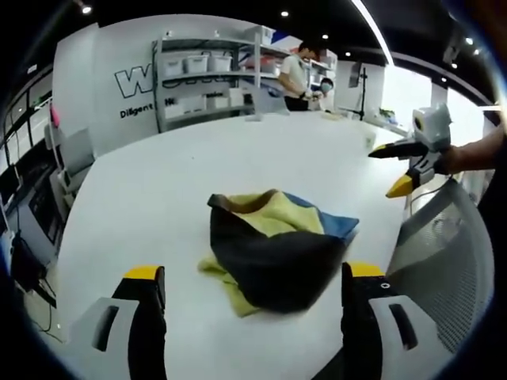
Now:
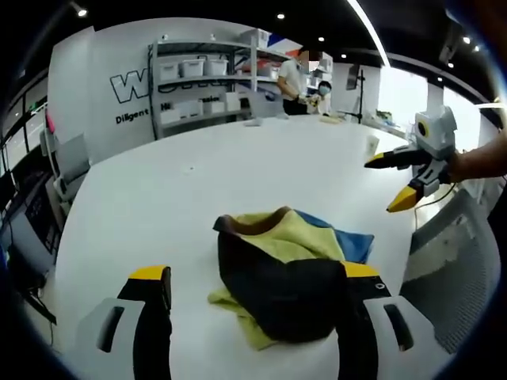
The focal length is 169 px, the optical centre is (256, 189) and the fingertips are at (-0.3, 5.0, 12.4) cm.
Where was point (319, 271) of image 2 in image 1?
[299, 241]
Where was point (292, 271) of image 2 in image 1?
[275, 242]
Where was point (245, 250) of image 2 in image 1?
[233, 223]
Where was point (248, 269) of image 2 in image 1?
[236, 240]
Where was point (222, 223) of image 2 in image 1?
[215, 199]
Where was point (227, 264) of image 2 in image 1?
[217, 234]
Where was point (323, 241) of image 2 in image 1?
[305, 218]
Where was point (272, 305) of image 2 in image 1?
[255, 273]
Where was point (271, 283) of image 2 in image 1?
[254, 250]
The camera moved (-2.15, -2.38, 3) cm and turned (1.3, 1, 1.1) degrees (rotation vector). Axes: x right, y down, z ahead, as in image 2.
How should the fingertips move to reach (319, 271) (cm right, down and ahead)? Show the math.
In image 1: (299, 241)
Lens distortion: too large to triangulate
Estimated depth ≈ 15.9 cm
Right of the camera ≈ 6.9 cm
Down from the camera ≈ 8.9 cm
From the fingertips = (right, down, depth) − fingertips = (6.9, 8.9, 15.9) − (-0.3, 5.0, 12.4) = (7.2, 3.9, 3.5) cm
Between the fingers? no
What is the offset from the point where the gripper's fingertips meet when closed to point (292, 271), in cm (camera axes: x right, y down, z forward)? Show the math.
In image 1: (275, 242)
Lens distortion: too large to triangulate
Estimated depth ≈ 17.4 cm
Right of the camera ≈ 4.2 cm
Down from the camera ≈ 9.3 cm
From the fingertips = (right, down, depth) − fingertips = (4.2, 9.3, 17.4) − (-0.3, 5.0, 12.4) = (4.5, 4.3, 5.0) cm
Between the fingers? no
